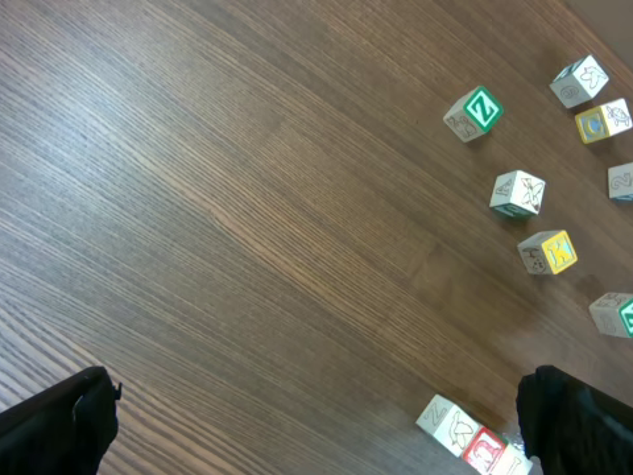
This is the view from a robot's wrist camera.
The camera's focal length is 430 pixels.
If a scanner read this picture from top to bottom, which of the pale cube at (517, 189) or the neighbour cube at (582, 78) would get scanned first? the neighbour cube
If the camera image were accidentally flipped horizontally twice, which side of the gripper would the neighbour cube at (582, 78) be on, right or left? right
